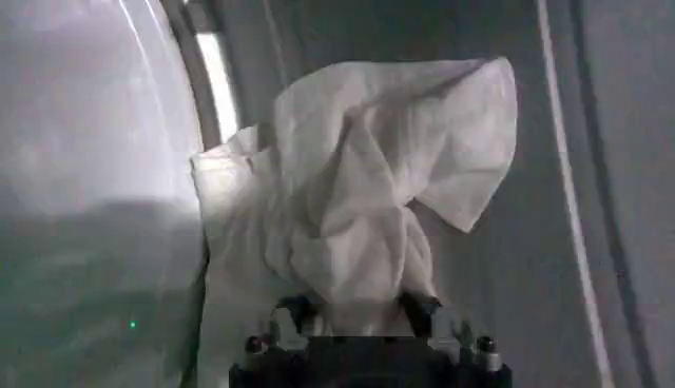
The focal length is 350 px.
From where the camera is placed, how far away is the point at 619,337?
0.221 meters

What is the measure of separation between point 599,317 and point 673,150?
0.422 ft

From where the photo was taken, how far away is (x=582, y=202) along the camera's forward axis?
25.3 centimetres

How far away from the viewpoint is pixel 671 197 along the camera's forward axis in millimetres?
234

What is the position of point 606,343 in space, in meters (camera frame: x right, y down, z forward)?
(0.175, 0.096, 0.223)

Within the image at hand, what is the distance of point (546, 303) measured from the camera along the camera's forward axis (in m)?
0.235

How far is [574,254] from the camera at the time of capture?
0.244 meters

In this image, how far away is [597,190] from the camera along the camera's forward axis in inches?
9.94

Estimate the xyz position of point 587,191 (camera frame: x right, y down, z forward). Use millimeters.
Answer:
(186, -2, 254)

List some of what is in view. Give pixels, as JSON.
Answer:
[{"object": "clothes", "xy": [370, 179]}, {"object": "drum", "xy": [95, 210]}]

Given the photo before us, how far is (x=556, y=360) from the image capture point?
8.77 inches

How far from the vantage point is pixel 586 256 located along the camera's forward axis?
0.242 m

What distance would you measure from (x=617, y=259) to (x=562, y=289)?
0.042 meters

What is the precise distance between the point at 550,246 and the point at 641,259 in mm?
53
